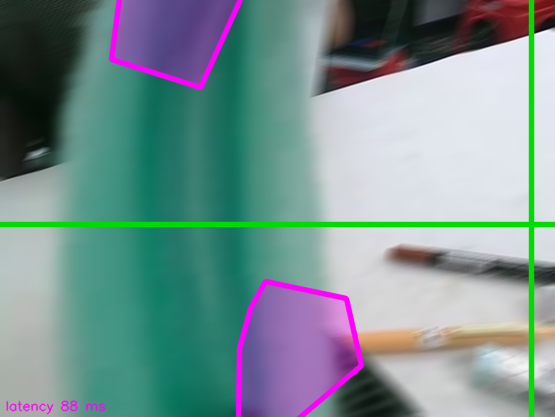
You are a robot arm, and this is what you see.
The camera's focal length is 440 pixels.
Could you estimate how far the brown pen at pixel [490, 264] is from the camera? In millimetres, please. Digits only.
269
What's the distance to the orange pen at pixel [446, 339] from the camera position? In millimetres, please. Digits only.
237
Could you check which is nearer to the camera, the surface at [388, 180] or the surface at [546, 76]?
surface at [388, 180]
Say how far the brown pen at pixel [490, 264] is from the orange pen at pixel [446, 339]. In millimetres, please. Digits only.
62
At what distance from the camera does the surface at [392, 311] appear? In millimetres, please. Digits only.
264
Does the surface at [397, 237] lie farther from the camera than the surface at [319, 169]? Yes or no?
No
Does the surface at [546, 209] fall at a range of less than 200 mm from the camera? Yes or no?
No
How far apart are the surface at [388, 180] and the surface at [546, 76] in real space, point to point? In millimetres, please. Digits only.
253
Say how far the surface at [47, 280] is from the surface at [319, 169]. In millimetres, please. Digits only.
238
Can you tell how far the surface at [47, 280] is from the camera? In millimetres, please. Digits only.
328
